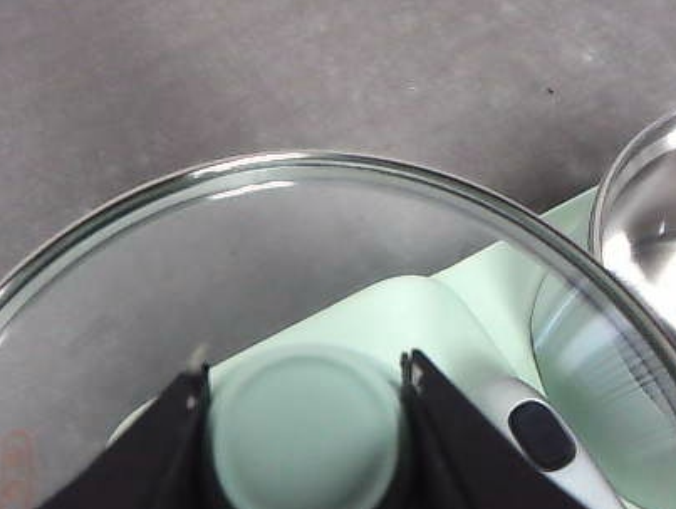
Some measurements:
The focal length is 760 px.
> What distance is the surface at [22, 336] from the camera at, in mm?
Approximately 161mm.
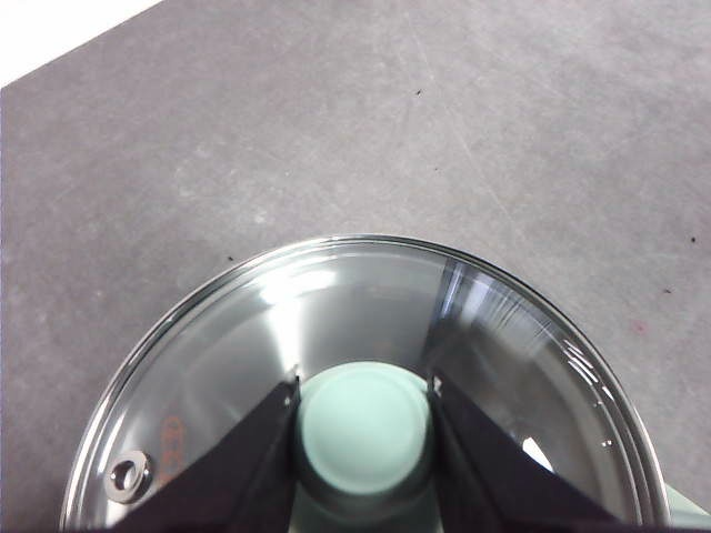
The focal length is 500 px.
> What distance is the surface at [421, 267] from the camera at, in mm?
Approximately 185mm.
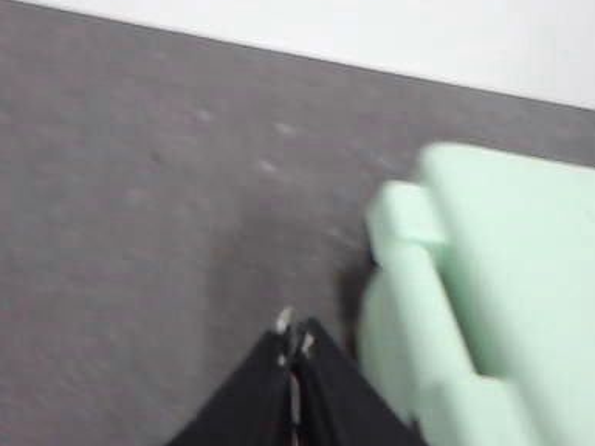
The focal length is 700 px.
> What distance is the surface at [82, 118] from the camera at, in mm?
Approximately 479mm.
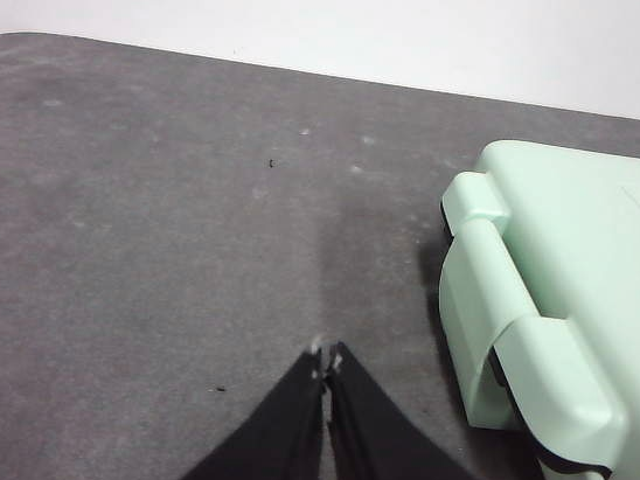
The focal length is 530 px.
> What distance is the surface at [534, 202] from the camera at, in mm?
Approximately 269mm.
